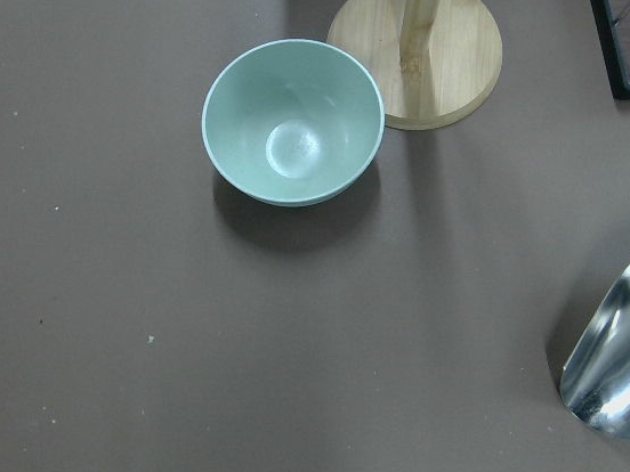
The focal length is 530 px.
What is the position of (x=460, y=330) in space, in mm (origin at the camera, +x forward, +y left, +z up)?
(393, -108, -70)

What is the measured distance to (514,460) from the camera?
0.369 metres

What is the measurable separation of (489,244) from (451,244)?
0.094 feet

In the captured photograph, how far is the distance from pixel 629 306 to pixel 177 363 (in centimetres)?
32.4

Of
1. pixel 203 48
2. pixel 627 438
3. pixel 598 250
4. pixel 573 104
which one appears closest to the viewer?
pixel 627 438

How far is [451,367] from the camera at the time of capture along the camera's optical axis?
1.269 feet

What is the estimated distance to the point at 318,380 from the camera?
38.9 centimetres

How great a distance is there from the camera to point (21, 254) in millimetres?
425

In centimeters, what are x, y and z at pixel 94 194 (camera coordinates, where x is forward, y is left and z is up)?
(43.5, 18.3, 3.5)

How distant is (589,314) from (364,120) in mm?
220

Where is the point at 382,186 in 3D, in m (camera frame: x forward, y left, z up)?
(0.425, -0.055, 0.040)

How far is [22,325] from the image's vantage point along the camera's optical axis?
410mm

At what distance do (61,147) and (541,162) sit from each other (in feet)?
1.314

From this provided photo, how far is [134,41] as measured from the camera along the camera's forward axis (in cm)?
47.2

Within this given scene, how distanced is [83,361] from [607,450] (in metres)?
0.381

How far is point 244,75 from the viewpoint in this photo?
0.406 metres

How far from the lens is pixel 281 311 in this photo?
15.88 inches

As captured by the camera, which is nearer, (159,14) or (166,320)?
(166,320)

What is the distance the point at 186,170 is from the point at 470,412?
0.288 m

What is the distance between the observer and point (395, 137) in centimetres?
43.6

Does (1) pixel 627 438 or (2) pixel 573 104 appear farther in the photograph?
(2) pixel 573 104

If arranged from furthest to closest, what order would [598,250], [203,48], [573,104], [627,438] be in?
1. [203,48]
2. [573,104]
3. [598,250]
4. [627,438]

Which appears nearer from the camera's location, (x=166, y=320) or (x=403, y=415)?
(x=403, y=415)
